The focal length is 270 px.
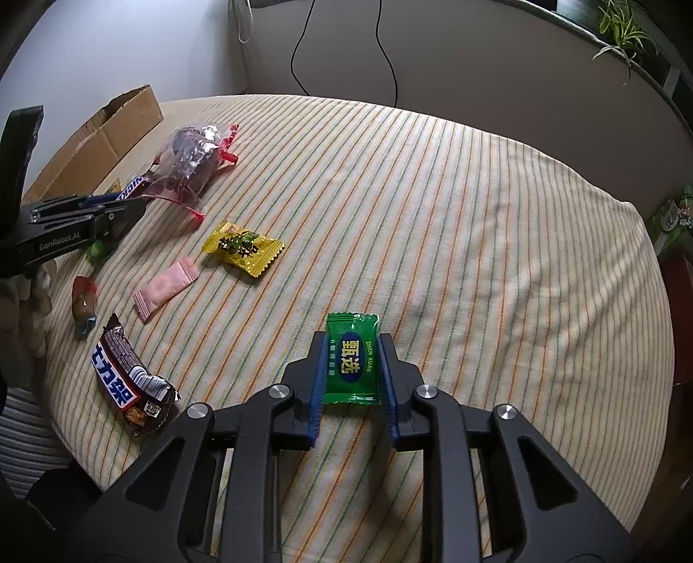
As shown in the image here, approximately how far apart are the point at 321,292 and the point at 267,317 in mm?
31

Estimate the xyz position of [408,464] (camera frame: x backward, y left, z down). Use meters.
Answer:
(-0.094, -0.027, 0.084)

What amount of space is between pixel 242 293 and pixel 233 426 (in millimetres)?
87

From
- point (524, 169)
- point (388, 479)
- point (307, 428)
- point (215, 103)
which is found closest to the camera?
point (307, 428)

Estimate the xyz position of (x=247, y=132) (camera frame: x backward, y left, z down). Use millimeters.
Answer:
(-220, 98, -137)

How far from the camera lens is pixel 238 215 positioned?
168 mm

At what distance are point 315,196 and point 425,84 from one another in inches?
17.96

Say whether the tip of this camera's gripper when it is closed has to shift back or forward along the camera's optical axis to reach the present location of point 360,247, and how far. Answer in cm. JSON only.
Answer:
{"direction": "forward", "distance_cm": 2.3}

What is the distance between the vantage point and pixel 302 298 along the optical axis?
13.8cm

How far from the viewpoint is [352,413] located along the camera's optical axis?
107mm

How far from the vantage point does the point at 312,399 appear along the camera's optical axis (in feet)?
0.25

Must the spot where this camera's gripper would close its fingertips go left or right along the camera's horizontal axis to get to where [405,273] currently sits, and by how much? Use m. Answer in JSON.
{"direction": "right", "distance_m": 0.030}

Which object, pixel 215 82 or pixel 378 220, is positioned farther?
pixel 215 82

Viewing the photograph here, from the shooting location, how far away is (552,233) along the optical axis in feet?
0.51

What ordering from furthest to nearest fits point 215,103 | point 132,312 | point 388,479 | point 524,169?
point 215,103 → point 524,169 → point 132,312 → point 388,479

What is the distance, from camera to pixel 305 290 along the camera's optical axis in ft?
0.46

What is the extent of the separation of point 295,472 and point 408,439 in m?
0.07

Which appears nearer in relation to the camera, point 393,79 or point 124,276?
point 124,276

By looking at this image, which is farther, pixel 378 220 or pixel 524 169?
pixel 524 169

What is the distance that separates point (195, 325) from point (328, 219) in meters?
0.10

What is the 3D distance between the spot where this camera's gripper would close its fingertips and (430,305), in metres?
0.05

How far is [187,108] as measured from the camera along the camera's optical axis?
0.895ft

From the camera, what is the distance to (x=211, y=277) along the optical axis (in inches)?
5.72

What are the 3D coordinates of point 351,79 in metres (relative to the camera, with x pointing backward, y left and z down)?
(-0.464, -0.007, -0.420)

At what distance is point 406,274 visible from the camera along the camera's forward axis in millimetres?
142

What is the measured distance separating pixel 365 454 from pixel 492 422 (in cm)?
6.0

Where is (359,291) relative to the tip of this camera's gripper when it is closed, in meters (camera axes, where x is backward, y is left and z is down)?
(-0.009, -0.005, -0.028)
